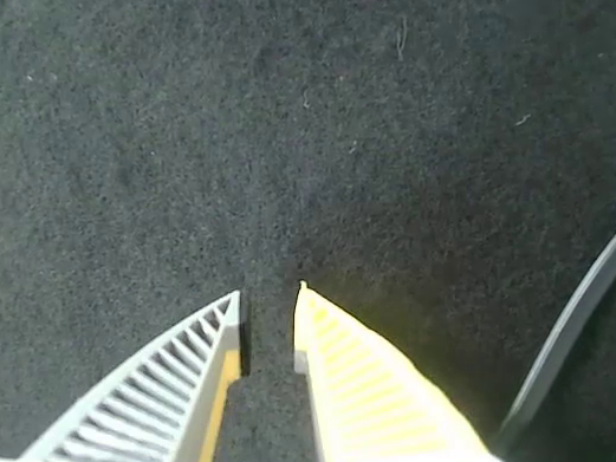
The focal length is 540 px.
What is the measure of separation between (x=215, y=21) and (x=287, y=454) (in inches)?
4.53

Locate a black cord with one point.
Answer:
(581, 326)

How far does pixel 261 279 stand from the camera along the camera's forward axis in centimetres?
14.0

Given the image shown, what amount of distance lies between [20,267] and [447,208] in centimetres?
12.5

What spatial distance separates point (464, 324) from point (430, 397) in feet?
0.149

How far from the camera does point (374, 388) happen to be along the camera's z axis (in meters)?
0.089

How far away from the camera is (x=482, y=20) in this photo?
0.127 metres

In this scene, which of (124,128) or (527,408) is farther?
(124,128)

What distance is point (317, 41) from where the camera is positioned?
13.6 cm

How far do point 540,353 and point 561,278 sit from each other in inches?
0.68

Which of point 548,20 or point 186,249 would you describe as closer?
point 548,20

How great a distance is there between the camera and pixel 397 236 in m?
0.132

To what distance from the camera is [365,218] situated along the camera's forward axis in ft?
0.438

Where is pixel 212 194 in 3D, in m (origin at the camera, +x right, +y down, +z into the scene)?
(-0.026, -0.010, 0.143)

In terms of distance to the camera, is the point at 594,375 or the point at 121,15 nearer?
the point at 594,375

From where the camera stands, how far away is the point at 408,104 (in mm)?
131

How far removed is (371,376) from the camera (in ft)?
0.301

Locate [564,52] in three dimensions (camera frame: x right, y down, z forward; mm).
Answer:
(56, -39, 123)
